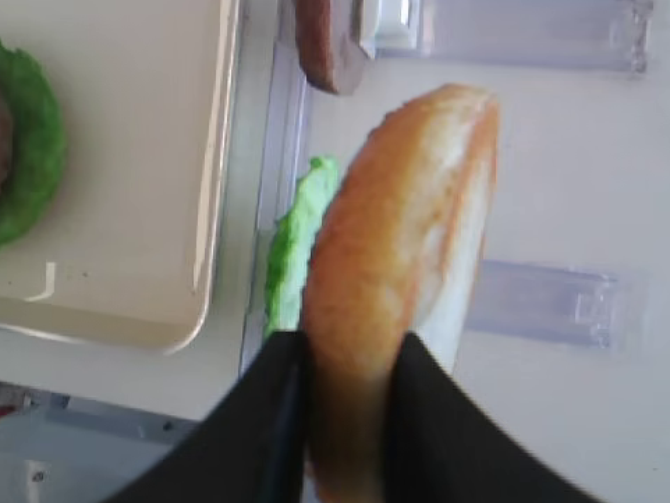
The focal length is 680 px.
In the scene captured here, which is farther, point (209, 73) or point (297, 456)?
point (209, 73)

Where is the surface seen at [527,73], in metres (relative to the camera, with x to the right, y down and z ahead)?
(0.088, -0.082, 0.311)

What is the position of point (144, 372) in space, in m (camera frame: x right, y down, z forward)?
(-0.099, 0.063, 0.357)

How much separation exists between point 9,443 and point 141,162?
430mm

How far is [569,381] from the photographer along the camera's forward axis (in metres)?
0.32

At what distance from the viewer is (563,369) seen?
1.033 feet

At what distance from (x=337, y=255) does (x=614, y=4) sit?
252 mm

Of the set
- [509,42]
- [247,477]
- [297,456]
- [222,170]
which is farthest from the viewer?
[222,170]

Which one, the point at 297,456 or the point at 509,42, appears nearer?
the point at 297,456

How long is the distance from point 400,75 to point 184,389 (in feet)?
0.63

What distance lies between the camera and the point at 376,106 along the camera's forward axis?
0.33 m

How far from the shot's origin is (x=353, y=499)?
12.1cm

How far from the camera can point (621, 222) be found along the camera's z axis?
305 millimetres

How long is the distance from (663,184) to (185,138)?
227 millimetres

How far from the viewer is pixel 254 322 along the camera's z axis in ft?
1.11

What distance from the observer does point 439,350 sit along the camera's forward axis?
0.14 metres

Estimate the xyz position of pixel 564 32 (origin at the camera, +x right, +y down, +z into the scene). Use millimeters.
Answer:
(104, -99, 306)

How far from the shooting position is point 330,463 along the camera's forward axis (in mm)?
119

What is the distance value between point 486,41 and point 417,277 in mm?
235

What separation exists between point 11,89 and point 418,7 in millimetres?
202

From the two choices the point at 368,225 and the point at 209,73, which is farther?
the point at 209,73

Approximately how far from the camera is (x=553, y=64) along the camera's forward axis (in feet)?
1.01

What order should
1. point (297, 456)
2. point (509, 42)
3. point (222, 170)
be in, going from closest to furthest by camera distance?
point (297, 456) < point (509, 42) < point (222, 170)
